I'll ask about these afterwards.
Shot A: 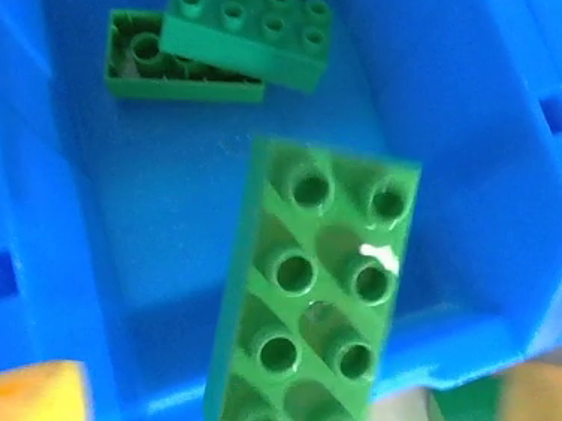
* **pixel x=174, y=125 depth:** 252 millimetres
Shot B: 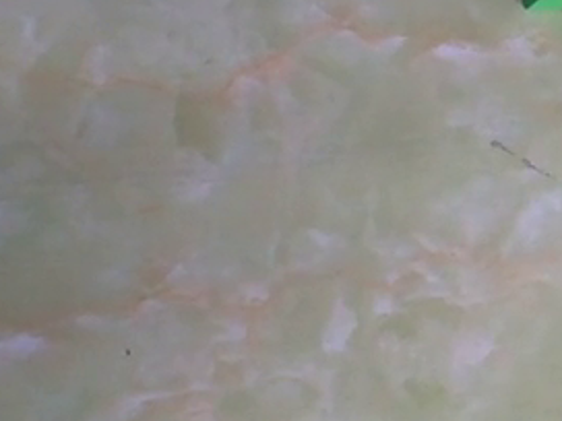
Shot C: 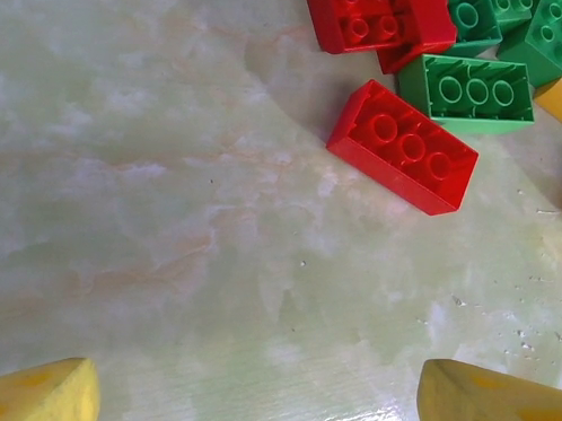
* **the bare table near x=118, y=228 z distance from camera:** 173 millimetres
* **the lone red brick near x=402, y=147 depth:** 206 millimetres
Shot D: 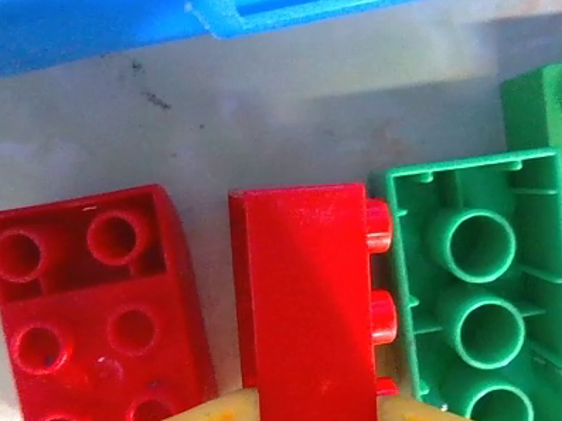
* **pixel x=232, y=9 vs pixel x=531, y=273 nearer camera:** pixel x=232, y=9
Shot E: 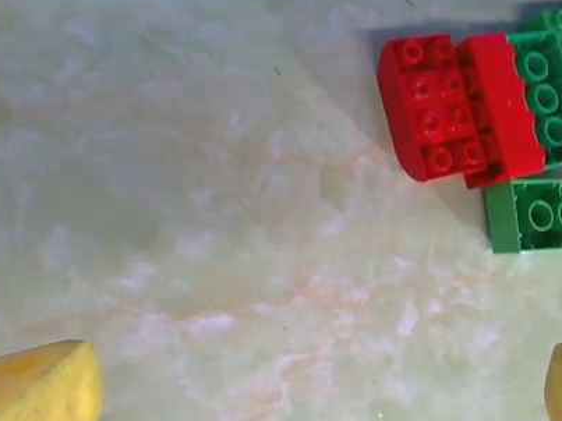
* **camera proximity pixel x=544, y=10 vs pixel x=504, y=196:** pixel x=504, y=196
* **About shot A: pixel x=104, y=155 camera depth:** 246 millimetres
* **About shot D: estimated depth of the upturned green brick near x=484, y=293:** 100 millimetres
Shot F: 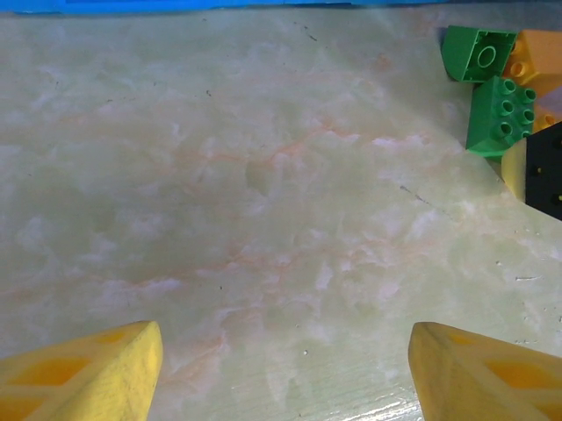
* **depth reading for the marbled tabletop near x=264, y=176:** 191 millimetres
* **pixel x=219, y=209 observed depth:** 181 millimetres
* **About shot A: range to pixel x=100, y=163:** 246 millimetres
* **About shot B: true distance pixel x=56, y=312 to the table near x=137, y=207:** 33 millimetres
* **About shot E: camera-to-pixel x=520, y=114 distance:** 227 millimetres
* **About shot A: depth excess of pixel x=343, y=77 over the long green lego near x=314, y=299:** 155 millimetres
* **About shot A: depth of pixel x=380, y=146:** 259 millimetres
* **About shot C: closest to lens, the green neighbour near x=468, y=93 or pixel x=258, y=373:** pixel x=258, y=373
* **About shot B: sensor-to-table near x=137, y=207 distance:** 207 millimetres
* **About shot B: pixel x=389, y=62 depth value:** 238 millimetres
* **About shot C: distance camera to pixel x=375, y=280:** 210 millimetres
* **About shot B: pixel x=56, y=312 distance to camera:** 196 millimetres
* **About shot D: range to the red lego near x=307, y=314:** 83 millimetres
